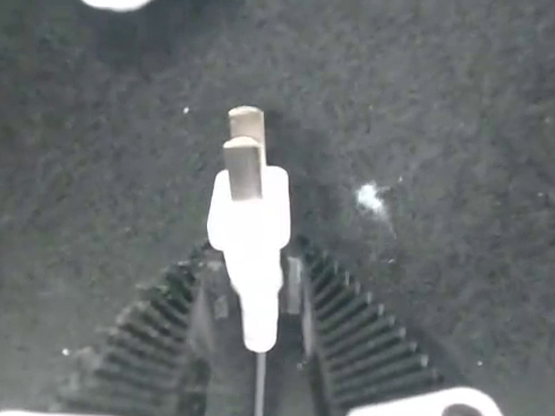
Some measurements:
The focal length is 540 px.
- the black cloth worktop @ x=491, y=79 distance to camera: 11.0 centimeters
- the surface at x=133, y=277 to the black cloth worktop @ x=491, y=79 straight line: 8.9 centimeters
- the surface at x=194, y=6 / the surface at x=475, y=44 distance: 5.7 centimeters
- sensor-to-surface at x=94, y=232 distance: 11.9 centimeters
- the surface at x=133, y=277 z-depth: 12.4 centimeters
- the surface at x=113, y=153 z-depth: 11.3 centimeters
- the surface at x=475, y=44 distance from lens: 10.7 centimeters
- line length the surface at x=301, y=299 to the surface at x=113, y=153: 4.9 centimeters
